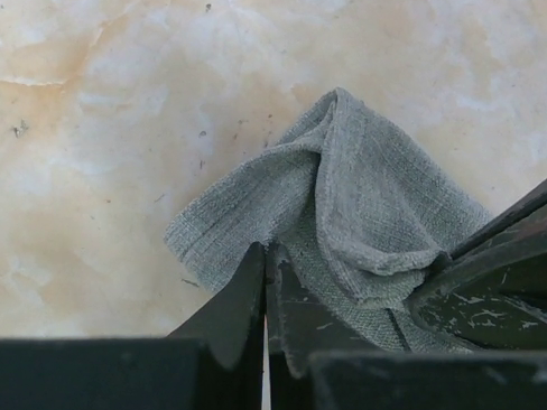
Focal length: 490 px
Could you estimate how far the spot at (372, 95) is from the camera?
The depth is 20.1 centimeters.
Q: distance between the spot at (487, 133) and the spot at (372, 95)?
Roughly 5.2 centimeters in a straight line.
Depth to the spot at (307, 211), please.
17.3 centimeters.
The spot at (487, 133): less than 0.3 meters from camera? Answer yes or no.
Yes.
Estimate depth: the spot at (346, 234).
15.2 centimeters, roughly.
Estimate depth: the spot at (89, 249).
Somewhere near 17.1 centimeters.
